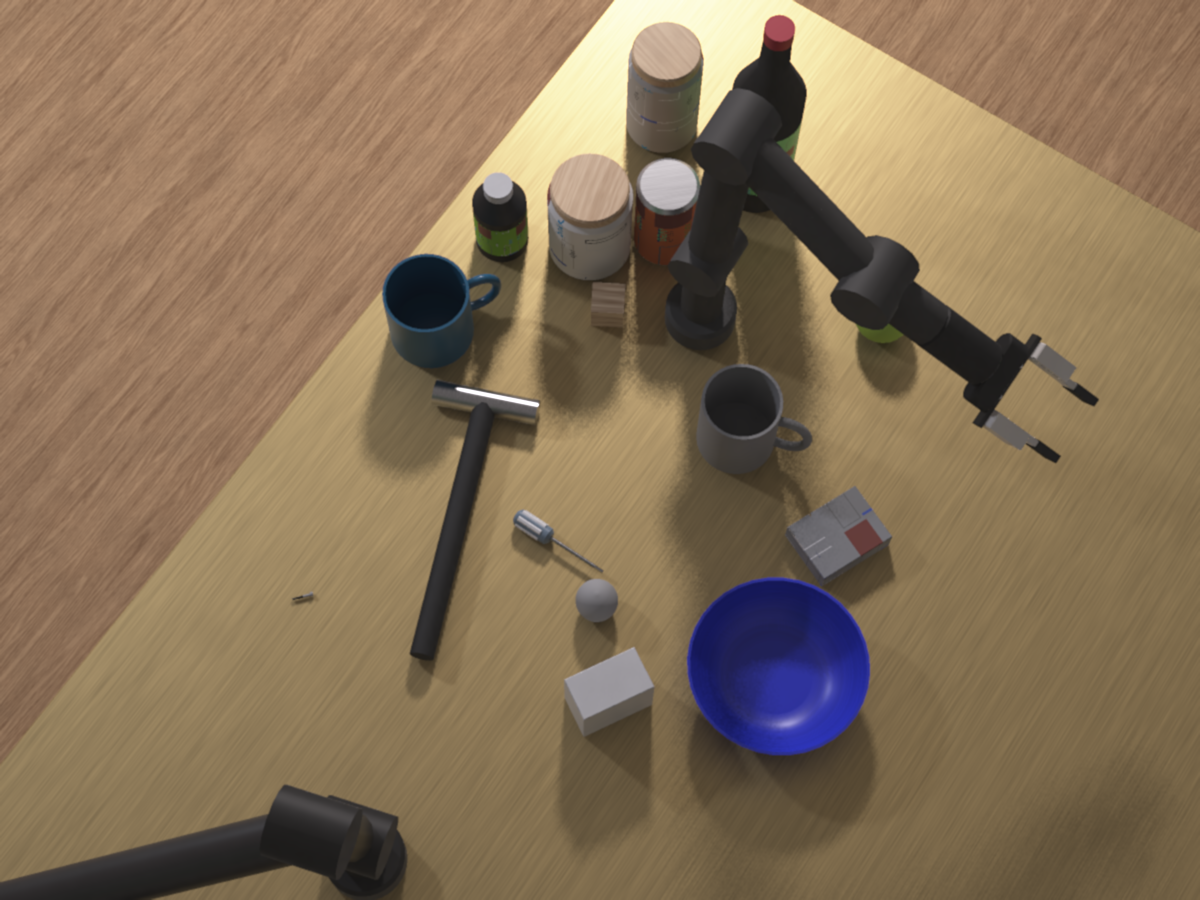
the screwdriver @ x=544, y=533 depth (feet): 7
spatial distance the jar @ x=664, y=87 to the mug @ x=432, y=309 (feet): 1
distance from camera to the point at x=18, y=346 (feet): 9
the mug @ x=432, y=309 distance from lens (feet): 7
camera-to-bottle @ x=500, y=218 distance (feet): 7
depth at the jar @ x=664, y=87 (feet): 7
